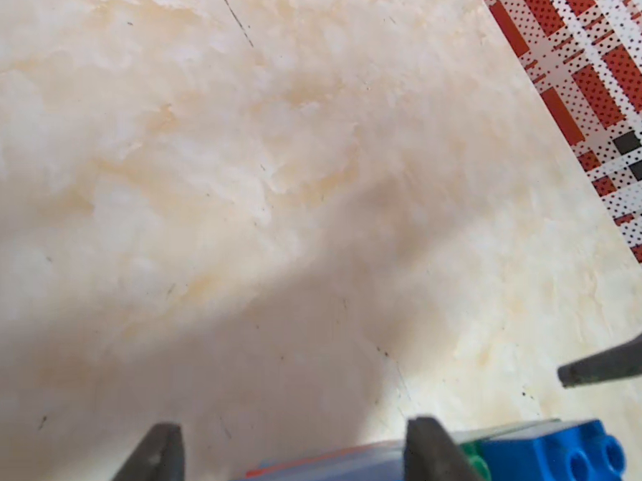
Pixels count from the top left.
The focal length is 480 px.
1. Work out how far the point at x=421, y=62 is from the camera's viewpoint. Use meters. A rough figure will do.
0.37 m.
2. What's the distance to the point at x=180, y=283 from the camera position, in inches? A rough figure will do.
8 in.
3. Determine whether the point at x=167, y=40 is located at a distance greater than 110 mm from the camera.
Yes.
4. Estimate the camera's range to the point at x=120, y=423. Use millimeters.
168 mm.
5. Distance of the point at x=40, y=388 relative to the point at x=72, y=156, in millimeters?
79 mm.
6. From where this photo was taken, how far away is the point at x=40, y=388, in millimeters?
155 mm.
